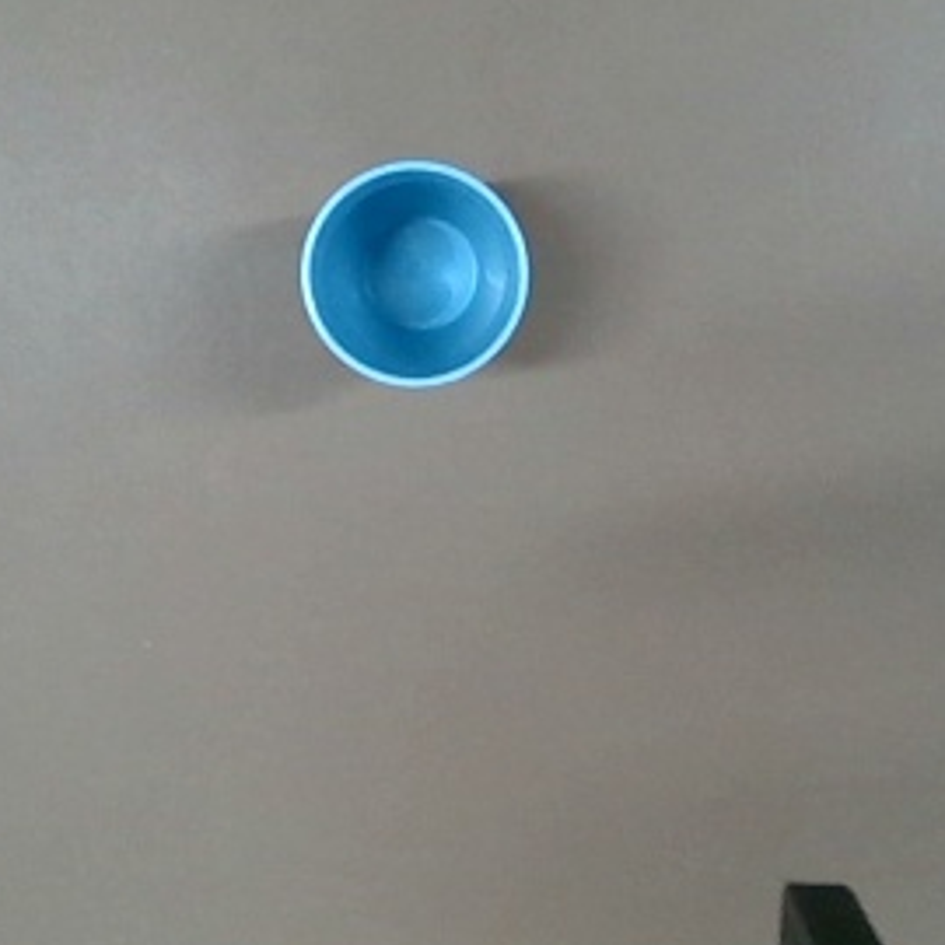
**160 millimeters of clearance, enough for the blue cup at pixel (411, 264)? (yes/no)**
yes

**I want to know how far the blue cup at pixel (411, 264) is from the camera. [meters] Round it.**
Estimated at 0.53 meters.

